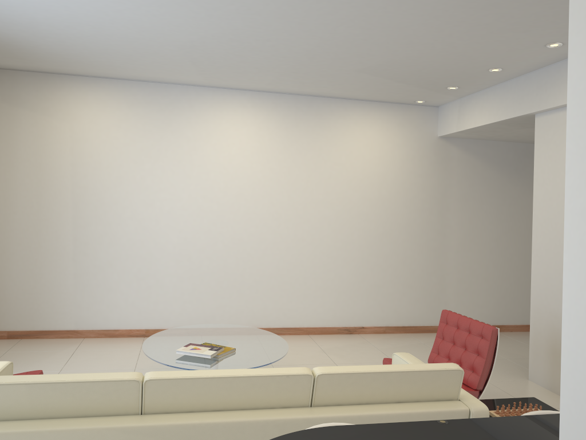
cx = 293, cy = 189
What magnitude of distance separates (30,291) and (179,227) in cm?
189

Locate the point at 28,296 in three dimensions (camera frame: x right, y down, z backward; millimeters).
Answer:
(-3142, 1265, -6027)

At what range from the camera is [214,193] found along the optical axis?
6517mm

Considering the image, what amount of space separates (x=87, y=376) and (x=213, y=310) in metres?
4.33

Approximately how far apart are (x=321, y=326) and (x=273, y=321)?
26.0 inches

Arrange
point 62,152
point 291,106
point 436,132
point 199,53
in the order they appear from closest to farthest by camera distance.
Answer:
point 199,53 < point 62,152 < point 291,106 < point 436,132

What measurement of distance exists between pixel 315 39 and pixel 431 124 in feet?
10.5

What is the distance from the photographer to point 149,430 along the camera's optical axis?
7.16 ft

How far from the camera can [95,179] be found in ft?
20.4

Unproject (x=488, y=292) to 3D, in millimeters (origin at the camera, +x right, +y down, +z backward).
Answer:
(2820, 1476, -7310)

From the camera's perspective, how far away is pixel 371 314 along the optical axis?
6928mm

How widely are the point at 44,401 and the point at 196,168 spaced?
14.7 ft

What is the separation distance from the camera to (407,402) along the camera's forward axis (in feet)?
8.32

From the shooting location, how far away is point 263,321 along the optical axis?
6.61 meters

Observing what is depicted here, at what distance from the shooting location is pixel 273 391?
2369 millimetres

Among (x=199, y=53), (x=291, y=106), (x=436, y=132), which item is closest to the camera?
(x=199, y=53)

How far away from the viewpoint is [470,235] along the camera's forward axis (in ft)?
23.8

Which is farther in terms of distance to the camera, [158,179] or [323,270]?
[323,270]

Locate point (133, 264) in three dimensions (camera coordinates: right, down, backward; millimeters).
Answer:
(-1985, 921, -6286)

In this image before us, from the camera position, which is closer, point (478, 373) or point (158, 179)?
point (478, 373)

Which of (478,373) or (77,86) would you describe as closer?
(478,373)

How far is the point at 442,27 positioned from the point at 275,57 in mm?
1727

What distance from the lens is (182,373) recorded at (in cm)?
229
